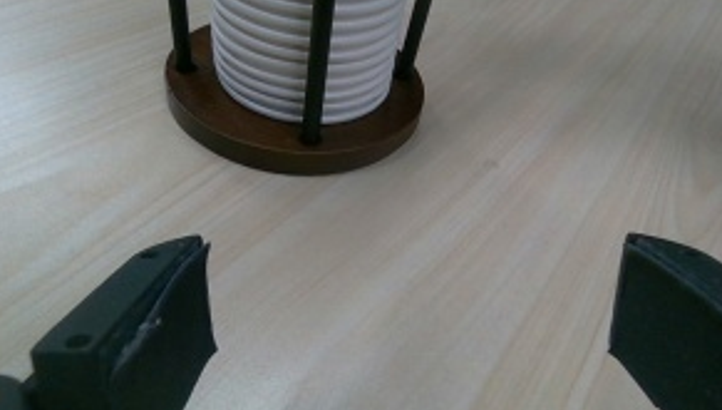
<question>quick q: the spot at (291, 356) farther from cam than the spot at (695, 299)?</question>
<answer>yep</answer>
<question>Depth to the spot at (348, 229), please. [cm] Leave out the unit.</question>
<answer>18.5</answer>
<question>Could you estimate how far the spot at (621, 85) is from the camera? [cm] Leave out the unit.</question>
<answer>30.1</answer>
